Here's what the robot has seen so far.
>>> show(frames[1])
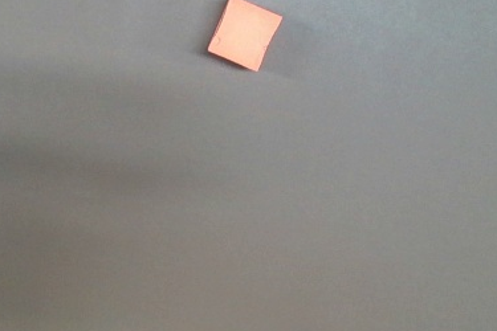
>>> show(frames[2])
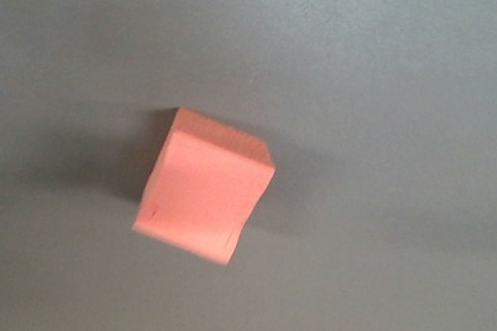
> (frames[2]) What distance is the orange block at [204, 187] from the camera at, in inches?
I'd estimate 11.3 inches.
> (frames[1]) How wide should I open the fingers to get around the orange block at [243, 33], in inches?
Looks like 2.6 inches.
